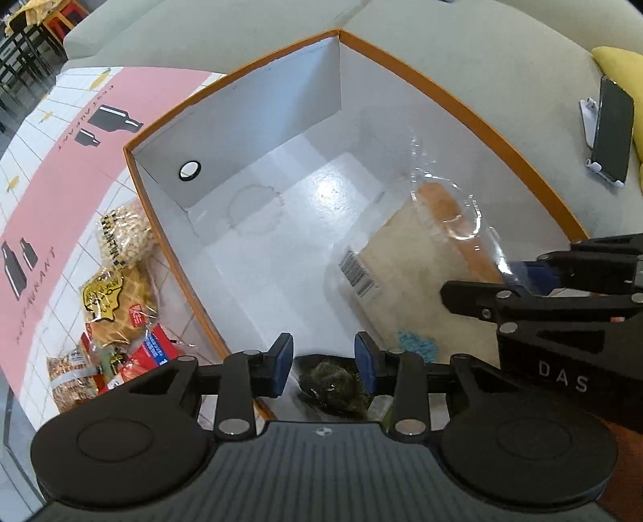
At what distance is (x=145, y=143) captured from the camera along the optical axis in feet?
0.61

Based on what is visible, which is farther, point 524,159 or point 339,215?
point 339,215

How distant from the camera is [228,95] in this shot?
0.680ft

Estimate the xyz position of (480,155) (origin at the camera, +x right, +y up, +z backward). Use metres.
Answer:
(0.115, 0.082, -0.187)

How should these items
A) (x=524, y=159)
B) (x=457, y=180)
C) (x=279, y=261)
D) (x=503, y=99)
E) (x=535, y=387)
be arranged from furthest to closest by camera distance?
(x=503, y=99), (x=279, y=261), (x=457, y=180), (x=524, y=159), (x=535, y=387)

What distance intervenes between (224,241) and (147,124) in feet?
0.81

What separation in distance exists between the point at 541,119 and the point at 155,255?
0.51 metres

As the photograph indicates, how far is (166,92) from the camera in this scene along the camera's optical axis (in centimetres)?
35.8

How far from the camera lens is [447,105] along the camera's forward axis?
7.06 inches

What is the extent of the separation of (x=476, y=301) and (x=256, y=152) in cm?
25.2

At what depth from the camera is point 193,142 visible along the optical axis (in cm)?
22.2

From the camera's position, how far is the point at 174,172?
23.3 cm

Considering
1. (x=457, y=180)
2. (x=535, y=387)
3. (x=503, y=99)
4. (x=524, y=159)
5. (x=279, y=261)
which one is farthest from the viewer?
(x=503, y=99)

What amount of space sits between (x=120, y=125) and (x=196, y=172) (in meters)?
0.26

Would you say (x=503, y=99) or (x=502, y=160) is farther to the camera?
(x=503, y=99)

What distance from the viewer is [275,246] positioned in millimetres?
267

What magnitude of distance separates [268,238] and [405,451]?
0.778ft

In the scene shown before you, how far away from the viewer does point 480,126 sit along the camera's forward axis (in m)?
0.17

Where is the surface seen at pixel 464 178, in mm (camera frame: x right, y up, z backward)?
(115, 72, -217)

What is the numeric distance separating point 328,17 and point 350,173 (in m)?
0.36

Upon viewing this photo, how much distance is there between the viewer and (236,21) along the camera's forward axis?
1.334ft

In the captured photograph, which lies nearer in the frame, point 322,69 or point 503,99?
point 322,69

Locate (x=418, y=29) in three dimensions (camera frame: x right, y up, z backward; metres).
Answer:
(0.155, 0.386, -0.355)
